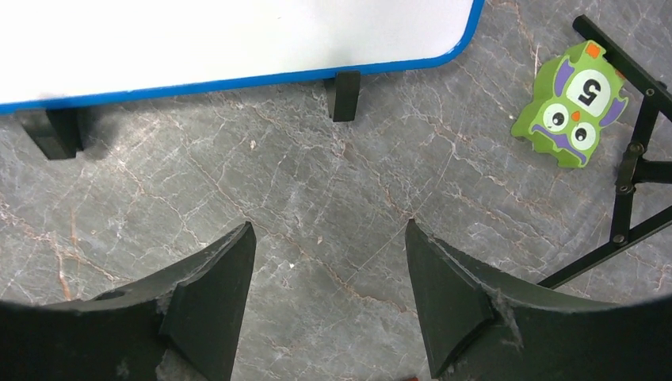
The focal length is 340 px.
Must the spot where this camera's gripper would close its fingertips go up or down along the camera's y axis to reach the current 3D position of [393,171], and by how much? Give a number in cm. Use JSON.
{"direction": "up", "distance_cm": 3.0}

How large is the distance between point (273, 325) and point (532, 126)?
207mm

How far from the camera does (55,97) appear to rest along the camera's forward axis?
0.169m

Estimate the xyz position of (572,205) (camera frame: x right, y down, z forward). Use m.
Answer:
(0.168, 0.010, 0.240)

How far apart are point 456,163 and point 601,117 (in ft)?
0.306

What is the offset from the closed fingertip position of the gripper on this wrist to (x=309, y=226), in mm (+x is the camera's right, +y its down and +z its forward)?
(-14, 5, 69)

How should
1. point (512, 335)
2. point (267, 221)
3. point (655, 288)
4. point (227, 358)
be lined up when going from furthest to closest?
point (655, 288), point (267, 221), point (227, 358), point (512, 335)

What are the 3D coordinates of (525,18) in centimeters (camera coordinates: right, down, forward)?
(12.5, -11.3, 22.2)

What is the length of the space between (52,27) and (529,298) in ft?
0.695

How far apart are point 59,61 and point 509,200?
270 millimetres

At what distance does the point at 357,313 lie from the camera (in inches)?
9.02

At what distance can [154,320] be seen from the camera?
0.062 m

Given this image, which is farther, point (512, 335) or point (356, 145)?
point (356, 145)

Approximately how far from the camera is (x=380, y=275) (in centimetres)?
22.8

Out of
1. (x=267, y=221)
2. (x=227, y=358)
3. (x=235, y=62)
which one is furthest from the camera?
(x=267, y=221)

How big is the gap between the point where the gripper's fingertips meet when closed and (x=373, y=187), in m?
0.079

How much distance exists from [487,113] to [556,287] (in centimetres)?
12.6

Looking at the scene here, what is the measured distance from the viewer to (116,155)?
20.1cm

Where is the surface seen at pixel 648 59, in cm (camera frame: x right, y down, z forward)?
(21.7, -9.1, 23.5)

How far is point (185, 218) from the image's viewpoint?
0.209 m

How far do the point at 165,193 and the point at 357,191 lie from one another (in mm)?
118

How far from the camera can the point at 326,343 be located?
0.750ft

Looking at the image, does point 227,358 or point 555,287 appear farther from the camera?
point 555,287

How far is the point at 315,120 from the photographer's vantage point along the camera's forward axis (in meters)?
0.213

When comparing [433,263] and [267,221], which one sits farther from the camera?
[267,221]

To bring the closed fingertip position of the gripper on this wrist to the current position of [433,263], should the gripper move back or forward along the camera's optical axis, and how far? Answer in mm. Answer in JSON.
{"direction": "back", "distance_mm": 45}

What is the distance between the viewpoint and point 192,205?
0.209 metres
